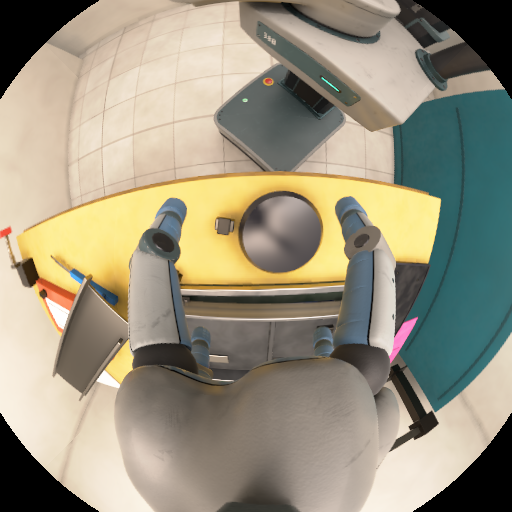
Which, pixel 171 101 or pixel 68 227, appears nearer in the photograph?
pixel 68 227

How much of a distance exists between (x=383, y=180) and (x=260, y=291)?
1.237 meters

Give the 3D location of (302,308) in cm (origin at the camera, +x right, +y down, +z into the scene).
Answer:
(8.9, 10.0, 32.7)

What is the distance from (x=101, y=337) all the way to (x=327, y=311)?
481 mm

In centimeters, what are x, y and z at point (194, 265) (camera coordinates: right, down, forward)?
(-12.0, 1.8, 33.7)

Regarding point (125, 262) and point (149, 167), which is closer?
point (125, 262)

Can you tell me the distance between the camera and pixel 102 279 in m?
0.343

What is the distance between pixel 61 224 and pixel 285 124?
2.930ft

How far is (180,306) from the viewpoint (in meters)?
0.061

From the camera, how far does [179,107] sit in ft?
2.472

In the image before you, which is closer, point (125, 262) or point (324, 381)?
point (324, 381)

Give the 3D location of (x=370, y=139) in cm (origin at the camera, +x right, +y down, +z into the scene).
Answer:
(76.2, -77.6, 85.6)

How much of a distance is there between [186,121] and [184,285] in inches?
39.20

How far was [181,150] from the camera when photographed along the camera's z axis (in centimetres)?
86.9

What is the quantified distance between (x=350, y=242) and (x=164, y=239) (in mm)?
89

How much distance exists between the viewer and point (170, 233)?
0.087 m

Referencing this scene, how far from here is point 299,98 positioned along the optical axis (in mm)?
576

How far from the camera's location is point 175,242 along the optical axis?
0.276ft

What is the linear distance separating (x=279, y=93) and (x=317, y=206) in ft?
2.280

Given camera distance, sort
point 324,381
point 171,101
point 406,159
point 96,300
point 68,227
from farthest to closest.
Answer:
1. point 406,159
2. point 171,101
3. point 68,227
4. point 96,300
5. point 324,381

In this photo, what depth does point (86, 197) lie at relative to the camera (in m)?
0.900

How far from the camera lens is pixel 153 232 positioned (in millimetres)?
75

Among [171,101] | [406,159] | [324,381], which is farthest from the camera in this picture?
[406,159]
